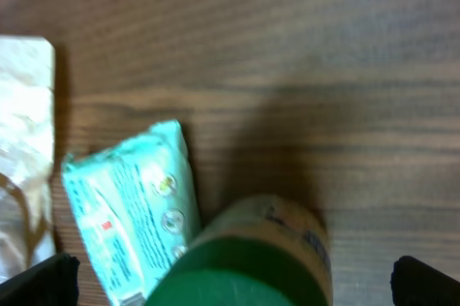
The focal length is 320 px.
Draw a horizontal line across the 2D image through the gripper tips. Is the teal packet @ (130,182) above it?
Yes.
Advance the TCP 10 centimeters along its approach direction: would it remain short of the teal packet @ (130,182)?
No
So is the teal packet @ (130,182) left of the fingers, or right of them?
Confirmed: left.
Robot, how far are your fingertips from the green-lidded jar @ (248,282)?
Something like 5 millimeters.
